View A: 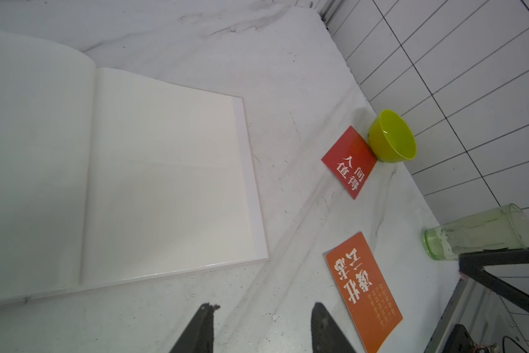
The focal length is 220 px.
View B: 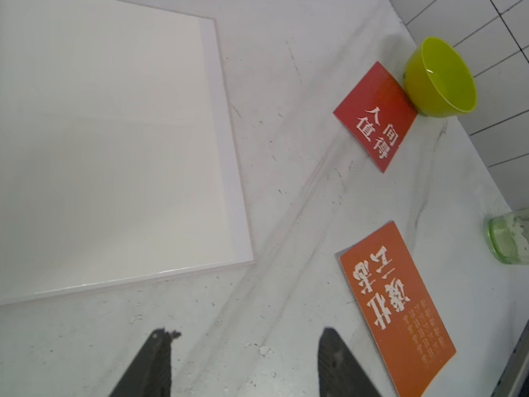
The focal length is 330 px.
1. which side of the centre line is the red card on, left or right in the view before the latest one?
right
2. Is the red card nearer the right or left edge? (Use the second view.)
right
